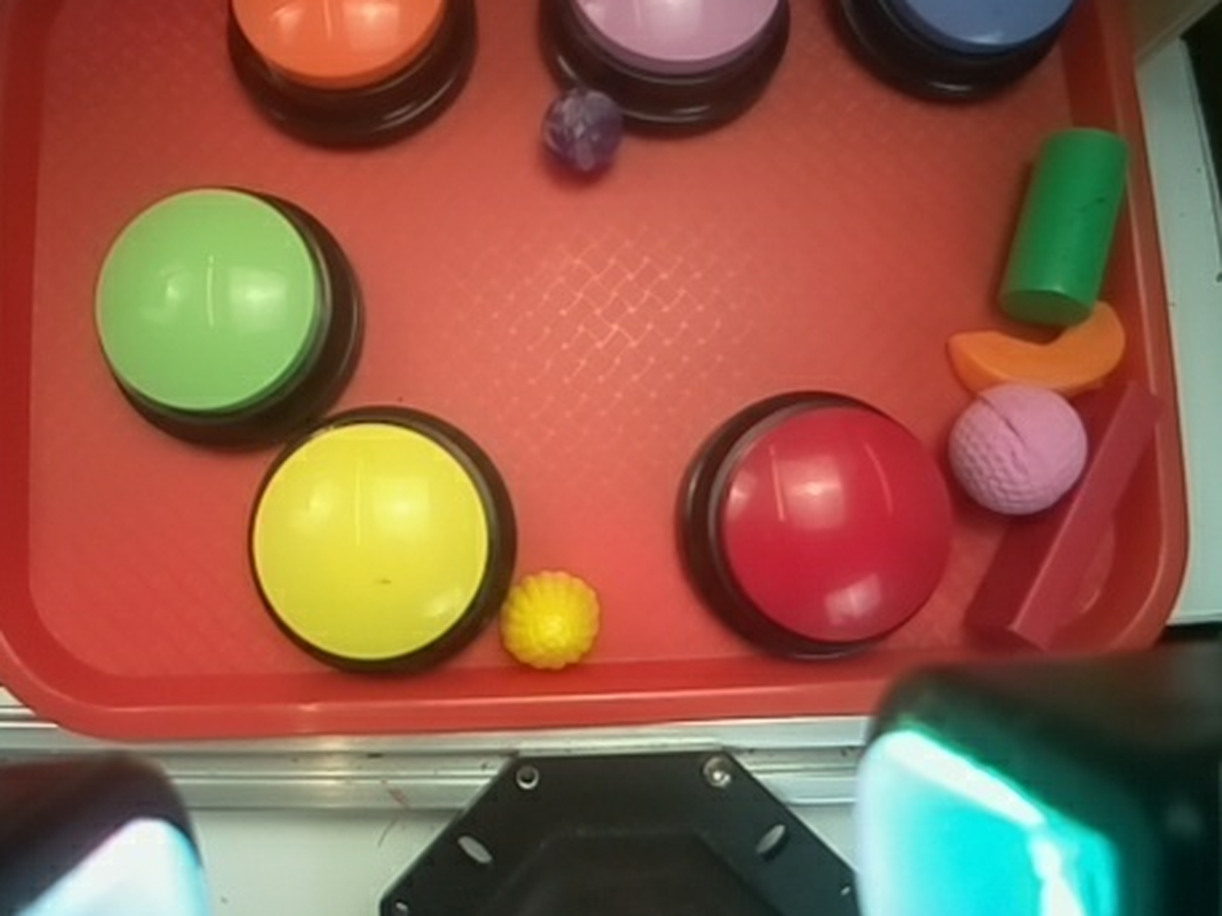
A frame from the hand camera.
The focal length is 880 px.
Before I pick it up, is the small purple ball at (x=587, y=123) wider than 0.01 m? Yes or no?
Yes.
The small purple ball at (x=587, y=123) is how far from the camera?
About 27.8 cm.
